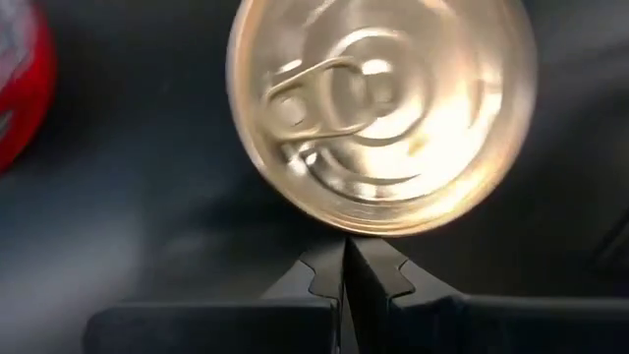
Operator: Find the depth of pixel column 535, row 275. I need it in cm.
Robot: 15.1 cm.
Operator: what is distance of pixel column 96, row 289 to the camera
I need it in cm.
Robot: 11.9 cm.
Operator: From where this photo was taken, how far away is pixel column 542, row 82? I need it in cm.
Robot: 14.7 cm.
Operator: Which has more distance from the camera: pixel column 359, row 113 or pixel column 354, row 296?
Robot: Pixel column 359, row 113.
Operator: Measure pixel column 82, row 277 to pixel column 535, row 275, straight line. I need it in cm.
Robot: 19.5 cm.
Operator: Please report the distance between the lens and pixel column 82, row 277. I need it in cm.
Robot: 11.8 cm.
